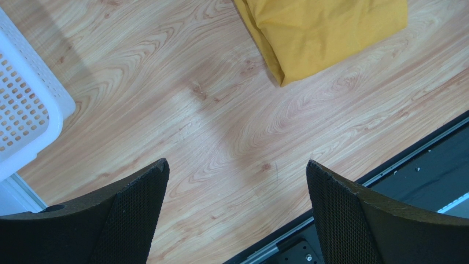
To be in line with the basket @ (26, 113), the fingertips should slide 32.7 cm left.
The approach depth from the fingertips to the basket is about 17.5 cm.
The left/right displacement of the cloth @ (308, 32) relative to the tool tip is 10.3 cm right.
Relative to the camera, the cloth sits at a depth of 35.0 cm.
